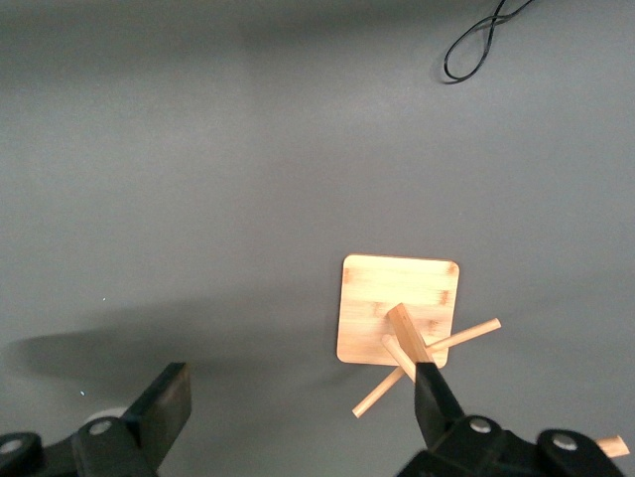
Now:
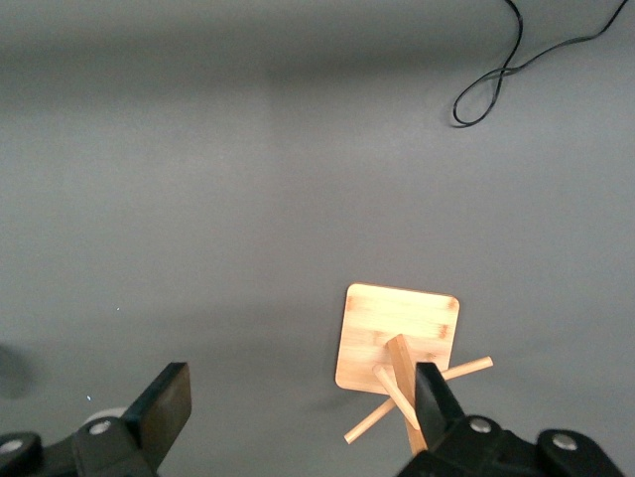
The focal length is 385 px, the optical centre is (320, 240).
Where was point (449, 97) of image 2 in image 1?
[439, 51]
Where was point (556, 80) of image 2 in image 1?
[549, 27]
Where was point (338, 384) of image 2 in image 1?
[340, 358]
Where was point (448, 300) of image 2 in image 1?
[448, 265]
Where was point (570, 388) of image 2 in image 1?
[572, 344]
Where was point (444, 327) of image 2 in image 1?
[445, 293]
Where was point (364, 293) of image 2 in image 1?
[361, 264]
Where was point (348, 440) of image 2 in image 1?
[357, 414]
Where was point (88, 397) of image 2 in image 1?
[82, 392]
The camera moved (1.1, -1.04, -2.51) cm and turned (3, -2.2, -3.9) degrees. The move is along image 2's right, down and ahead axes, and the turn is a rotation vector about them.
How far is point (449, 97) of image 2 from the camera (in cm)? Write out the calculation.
Same point in image 1: (439, 51)
Lens distortion: small
Corrected for the turn = (439, 51) rotated by (-3, 2.2, 3.9) degrees = (464, 82)
Parallax in x = 464 - 449 = 15 px
Pixels from centre = 464 - 320 = 144 px
Depth = (focal length × move right - pixels from centre × move ahead) / parallax = (385 × 1.1 - 144 × (-2.51)) / 15 = (423.5 - (-361.44)) / 15 = 784.94 / 15 = 52.3 cm
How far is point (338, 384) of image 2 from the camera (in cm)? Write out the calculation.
Same point in image 1: (340, 358)
Lens distortion: small
Corrected for the turn = (340, 358) rotated by (-3, 2.2, 3.9) degrees = (346, 382)
Parallax in x = 346 - 338 = 8 px, too small to triangulate
Estimated depth ≈ 58.0 cm
